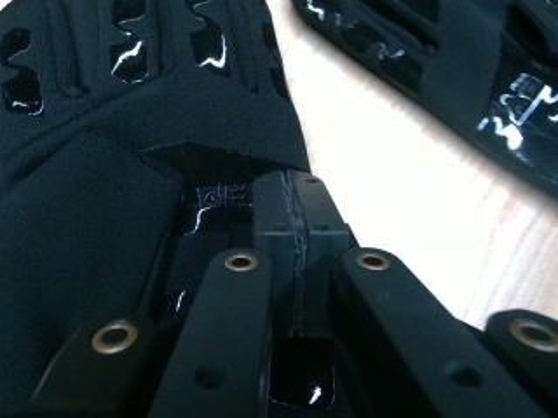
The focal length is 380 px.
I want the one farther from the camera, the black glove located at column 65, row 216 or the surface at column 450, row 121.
The surface at column 450, row 121.
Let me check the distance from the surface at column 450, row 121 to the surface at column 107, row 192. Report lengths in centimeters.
About 12 centimeters.
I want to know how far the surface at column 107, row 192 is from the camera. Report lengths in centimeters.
About 10 centimeters.
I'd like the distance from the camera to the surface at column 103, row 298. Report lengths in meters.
About 0.09 meters.
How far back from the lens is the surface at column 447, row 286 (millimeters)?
About 121 millimeters.
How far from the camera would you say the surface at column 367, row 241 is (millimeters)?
About 121 millimeters.
